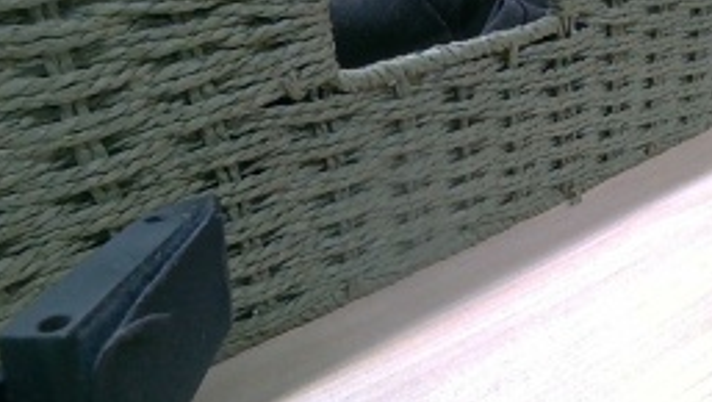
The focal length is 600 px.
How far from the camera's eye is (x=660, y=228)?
21.7cm

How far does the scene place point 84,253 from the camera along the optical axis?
0.150 metres

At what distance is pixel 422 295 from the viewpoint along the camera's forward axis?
0.198 metres

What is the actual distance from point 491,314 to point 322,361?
0.178 ft

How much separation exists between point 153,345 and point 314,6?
4.07 inches

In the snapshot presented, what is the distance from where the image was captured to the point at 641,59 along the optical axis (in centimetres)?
22.5

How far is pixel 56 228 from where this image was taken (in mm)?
144

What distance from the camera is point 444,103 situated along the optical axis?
185mm

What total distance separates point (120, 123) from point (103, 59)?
0.047 ft

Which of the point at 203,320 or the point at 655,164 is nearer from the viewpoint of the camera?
the point at 203,320

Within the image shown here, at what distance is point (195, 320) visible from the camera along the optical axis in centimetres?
8.3

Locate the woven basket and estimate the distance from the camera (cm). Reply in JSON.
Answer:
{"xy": [117, 59], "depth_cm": 13.6}

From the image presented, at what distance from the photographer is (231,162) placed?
159 millimetres

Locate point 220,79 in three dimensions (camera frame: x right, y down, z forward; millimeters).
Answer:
(-32, -29, 149)

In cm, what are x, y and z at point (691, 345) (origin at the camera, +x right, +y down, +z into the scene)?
(10.2, 4.4, 17.2)

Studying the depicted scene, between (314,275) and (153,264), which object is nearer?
(153,264)

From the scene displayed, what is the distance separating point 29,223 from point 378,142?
8.9 centimetres

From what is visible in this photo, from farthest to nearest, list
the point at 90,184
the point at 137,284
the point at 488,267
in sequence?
the point at 488,267 → the point at 90,184 → the point at 137,284
